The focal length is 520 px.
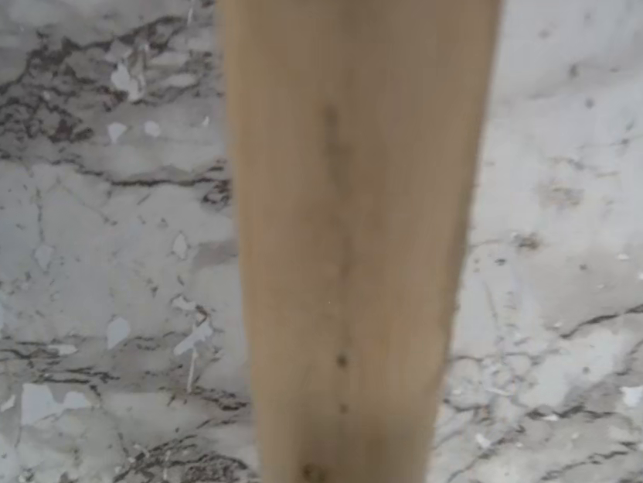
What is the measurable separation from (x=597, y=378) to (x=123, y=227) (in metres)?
0.131

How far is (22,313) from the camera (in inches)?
5.03

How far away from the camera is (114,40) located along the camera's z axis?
0.132m

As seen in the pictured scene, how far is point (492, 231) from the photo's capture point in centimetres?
14.0

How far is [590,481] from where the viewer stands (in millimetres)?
139

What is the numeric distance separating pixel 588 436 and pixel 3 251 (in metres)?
0.158

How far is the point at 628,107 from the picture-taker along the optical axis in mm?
144

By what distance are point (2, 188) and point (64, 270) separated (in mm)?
24

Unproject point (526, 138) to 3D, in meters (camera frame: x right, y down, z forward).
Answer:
(0.055, -0.026, 0.141)

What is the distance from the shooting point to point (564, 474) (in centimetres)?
13.9

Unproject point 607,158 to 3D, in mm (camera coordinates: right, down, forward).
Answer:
(78, -21, 143)

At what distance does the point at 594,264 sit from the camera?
14.2 centimetres

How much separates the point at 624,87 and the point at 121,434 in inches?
6.23

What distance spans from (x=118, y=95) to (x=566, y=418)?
0.141 meters

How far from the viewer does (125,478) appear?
5.05 inches

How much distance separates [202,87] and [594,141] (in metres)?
0.105

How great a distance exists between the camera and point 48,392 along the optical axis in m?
0.127

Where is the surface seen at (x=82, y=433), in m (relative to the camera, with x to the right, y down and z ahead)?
(-0.060, 0.045, 0.128)
